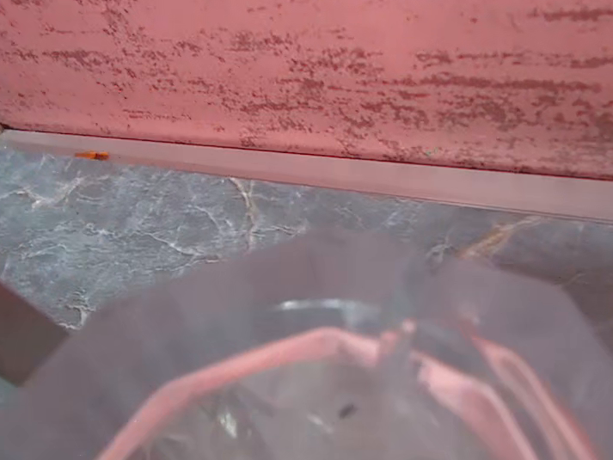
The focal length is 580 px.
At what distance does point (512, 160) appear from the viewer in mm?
259

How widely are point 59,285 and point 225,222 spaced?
9.8 cm

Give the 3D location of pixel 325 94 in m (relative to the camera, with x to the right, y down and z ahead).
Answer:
(0.011, -0.063, 0.285)

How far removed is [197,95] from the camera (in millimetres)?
342

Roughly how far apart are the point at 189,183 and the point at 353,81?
0.378ft

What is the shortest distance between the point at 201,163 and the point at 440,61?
171mm

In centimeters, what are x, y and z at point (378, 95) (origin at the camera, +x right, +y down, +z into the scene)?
(3.5, -5.9, 26.6)

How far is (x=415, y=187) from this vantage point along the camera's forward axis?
279mm

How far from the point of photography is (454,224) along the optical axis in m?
0.238

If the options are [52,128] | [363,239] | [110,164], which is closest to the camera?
[363,239]

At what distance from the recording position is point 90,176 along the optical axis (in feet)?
1.249

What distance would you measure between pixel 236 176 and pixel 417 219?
0.126m

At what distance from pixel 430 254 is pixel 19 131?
1.282 ft

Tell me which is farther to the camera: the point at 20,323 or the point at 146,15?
the point at 146,15

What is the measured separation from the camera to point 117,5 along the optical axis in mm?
310

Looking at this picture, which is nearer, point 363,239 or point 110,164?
point 363,239

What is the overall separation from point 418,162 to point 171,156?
0.158 meters

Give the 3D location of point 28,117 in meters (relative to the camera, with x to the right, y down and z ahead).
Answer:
(-0.214, -0.084, 0.487)

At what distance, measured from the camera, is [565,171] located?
249mm

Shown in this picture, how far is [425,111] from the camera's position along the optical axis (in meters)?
0.261

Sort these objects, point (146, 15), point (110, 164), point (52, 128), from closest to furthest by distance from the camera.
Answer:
point (146, 15), point (110, 164), point (52, 128)

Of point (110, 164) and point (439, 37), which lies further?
point (110, 164)

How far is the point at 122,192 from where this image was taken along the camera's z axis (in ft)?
1.167
